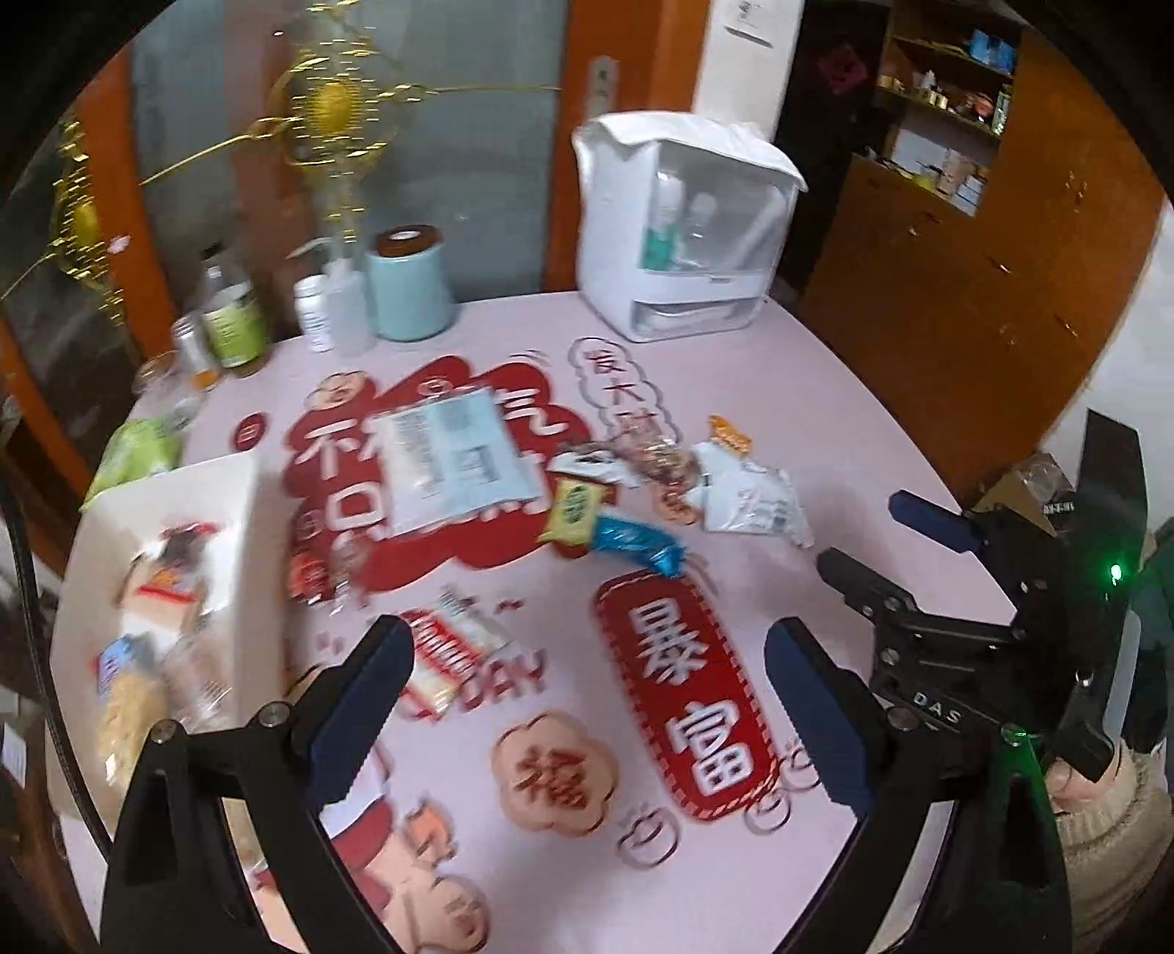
The real width of the large pale blue pack located at (456,456) is roughly 0.122 meters.
Between the large pale blue pack located at (456,456) and the white dispenser box located at (682,243), the more distant from the lens is the white dispenser box.
To fit around the yellow-green pack located at (577,511), the fingers should spread 0.041 meters.
Between the red-white pack located at (448,654) and the white bag located at (748,500), the more distant from the lens is the white bag.
The teal canister located at (412,287) has a depth from the camera of 0.478 meters.
The real-world distance between the red-white pack located at (448,654) and the white bag located at (748,500) is approximately 0.271 meters.
